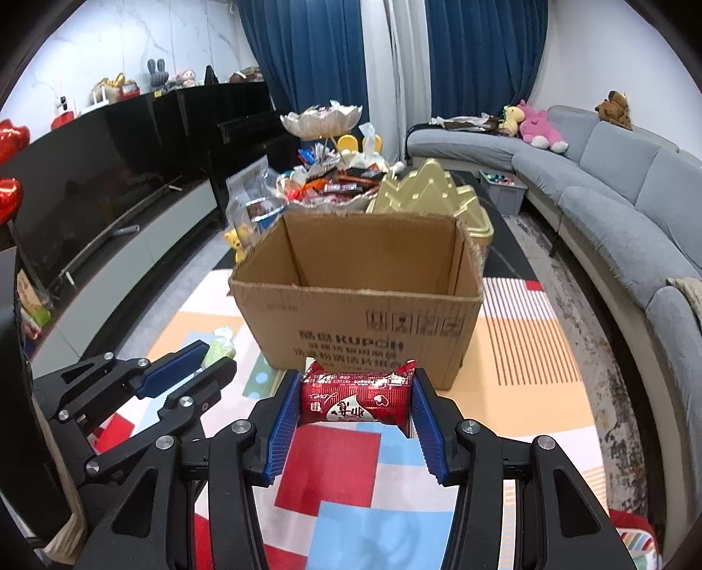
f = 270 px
Query: Which lies at a shorter distance from the camera: pixel 189,179 or the red snack packet at pixel 356,397? Answer in JSON.
Result: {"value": "red snack packet at pixel 356,397"}
Query: Pixel 365,117 vs the open brown cardboard box at pixel 364,316: is the first one farther from the camera? Answer in JSON.
Result: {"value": true}
Query: Is the camera more than 850 mm away from the gold mountain-shaped tin at pixel 430,191? Answer in JSON.
Result: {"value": false}
Query: Where along the depth axis is the tiered dish at pixel 323,119, counting from the camera, in millimetres? Answer in JSON.
Result: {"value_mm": 479}
Query: Find the distance between pixel 535,361 and the red snack packet at pixel 356,397. Report lengths in millimetres. Answer in JSON.
Result: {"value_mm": 326}
Query: What is the distance between the camera and pixel 535,361, in millimetres? Answer in JSON.
Result: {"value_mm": 309}
Query: How far away from the viewer does pixel 302,368 sit, in millimetres? Answer in JSON.
Result: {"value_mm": 322}
Query: Compare the depth of pixel 480,157 and the green candy at pixel 220,349. Which is farther? Answer in JSON.
Result: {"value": "pixel 480,157"}
